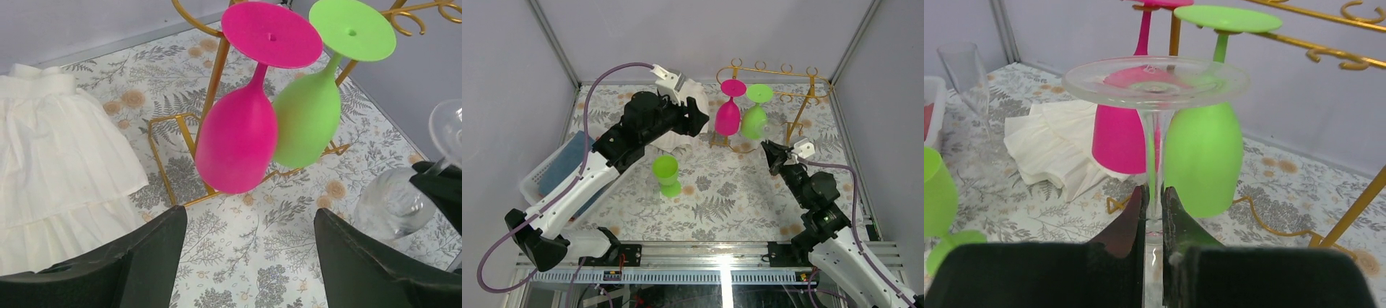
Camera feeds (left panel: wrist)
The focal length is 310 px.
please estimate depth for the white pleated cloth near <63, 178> 41.4 cm
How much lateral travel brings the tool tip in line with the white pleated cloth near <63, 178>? 25.6 cm left
